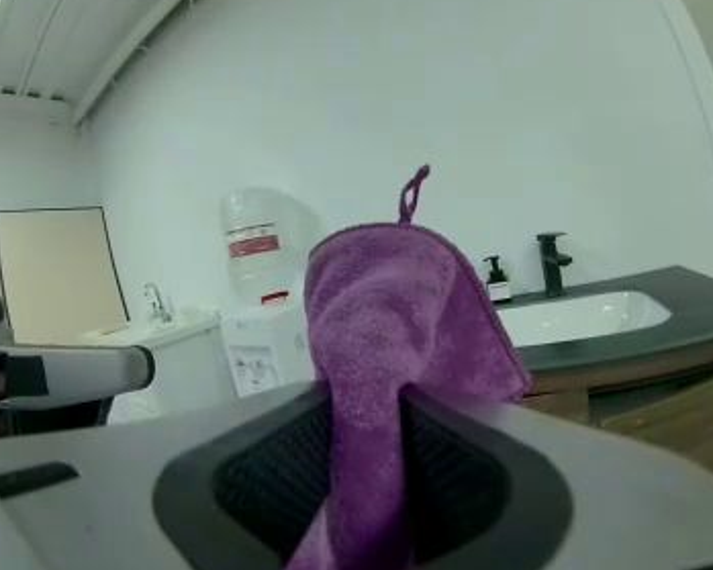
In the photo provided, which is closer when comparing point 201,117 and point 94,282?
point 201,117

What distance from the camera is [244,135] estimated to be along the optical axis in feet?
4.46

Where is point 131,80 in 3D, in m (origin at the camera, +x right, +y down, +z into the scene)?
(-1.856, -1.575, 1.832)

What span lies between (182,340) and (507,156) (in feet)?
5.58

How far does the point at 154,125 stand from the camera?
173.4 cm

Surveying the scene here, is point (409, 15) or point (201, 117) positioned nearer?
point (409, 15)

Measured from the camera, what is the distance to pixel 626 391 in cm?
46.7

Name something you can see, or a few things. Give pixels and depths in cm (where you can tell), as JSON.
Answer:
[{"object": "cloth", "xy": [383, 383], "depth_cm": 10.3}, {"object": "cabinet", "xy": [669, 393]}]

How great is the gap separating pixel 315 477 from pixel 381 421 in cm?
2.9

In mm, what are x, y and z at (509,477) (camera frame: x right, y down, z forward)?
(31, 41, 56)

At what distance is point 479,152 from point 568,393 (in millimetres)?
755

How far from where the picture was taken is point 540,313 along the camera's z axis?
31.93 inches

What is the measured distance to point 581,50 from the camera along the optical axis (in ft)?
2.19

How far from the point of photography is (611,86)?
66.3 cm

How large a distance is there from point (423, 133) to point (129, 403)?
2.04m

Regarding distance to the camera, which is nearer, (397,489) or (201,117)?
(397,489)

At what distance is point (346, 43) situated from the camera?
1.01 m

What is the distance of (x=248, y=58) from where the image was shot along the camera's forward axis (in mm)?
1257
